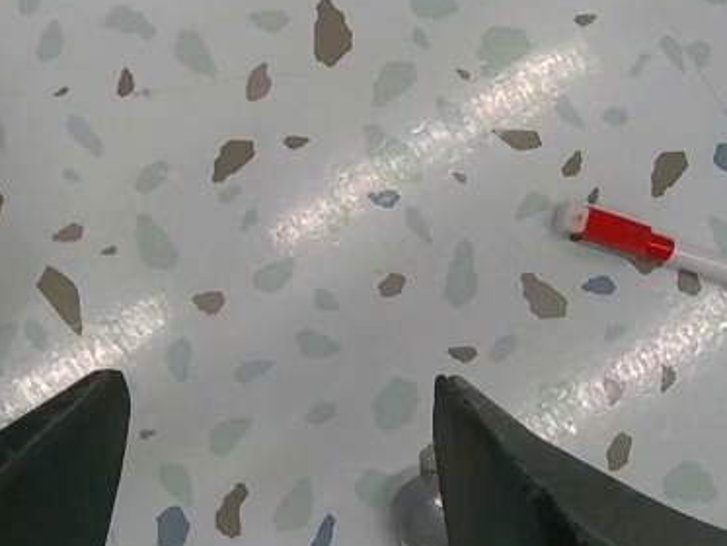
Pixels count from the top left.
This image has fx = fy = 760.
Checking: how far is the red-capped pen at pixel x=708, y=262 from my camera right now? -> roughly 27.9cm
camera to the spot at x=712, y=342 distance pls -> roughly 28.6cm
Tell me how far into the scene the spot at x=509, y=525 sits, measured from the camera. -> roughly 9.6cm
